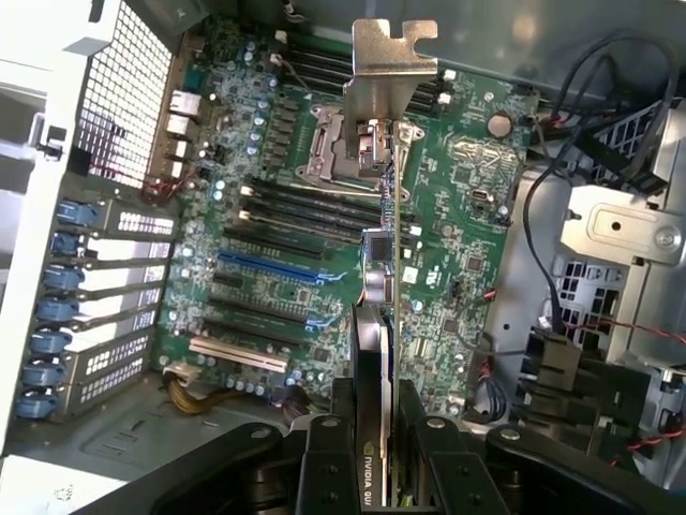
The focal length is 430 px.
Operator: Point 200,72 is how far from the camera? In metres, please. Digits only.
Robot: 0.371
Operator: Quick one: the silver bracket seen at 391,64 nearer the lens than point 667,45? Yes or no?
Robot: yes
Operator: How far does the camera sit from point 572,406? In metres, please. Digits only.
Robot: 0.297
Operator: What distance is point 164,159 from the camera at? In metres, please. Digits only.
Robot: 0.356
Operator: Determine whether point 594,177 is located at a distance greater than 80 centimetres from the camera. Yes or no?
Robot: no
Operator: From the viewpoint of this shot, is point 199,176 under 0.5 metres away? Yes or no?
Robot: yes
